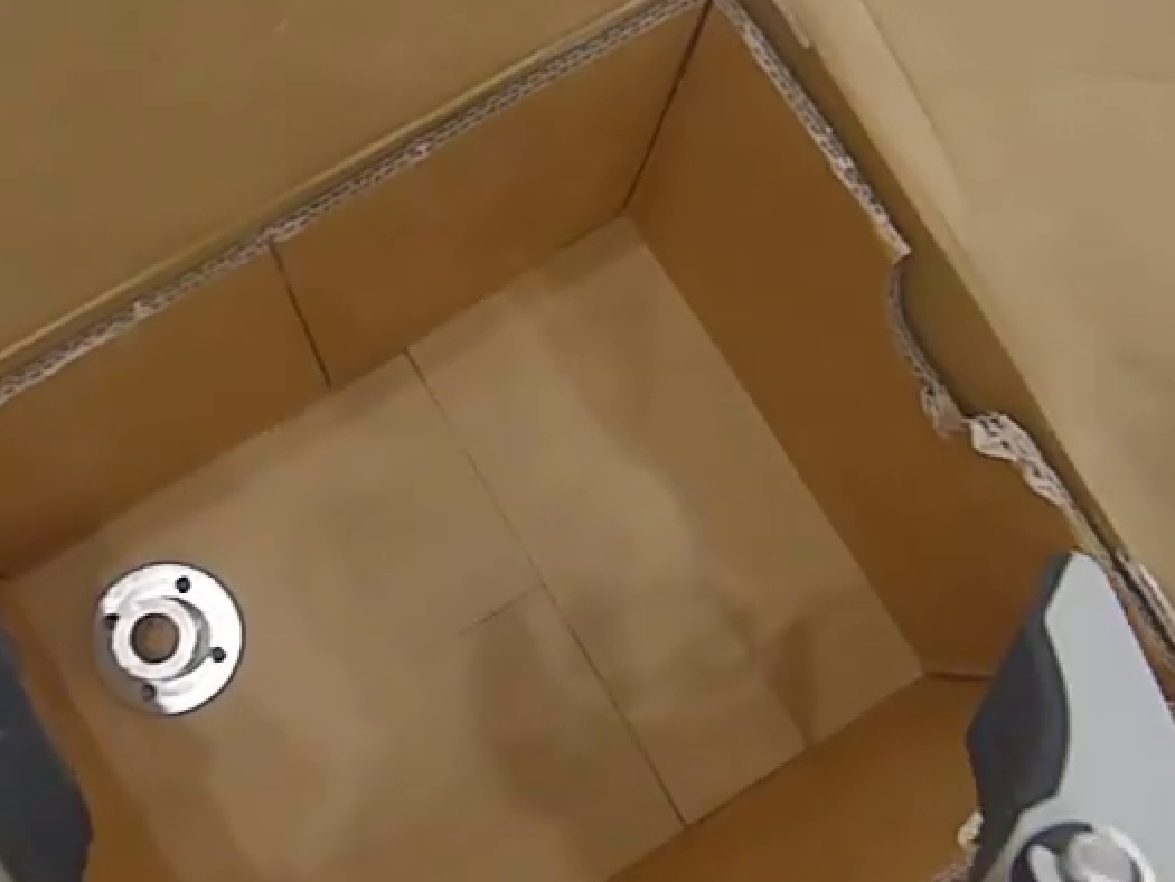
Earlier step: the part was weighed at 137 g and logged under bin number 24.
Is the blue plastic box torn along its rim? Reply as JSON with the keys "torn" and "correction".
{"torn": true, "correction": "The box is brown cardboard, not blue plastic."}
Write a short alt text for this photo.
A shiny round metal flange lies in an open cardboard box, with gripper fingers at the edges of the view.
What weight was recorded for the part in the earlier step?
137 g
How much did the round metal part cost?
Can't tell from the photo.
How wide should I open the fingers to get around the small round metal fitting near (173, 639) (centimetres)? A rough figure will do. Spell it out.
five centimetres
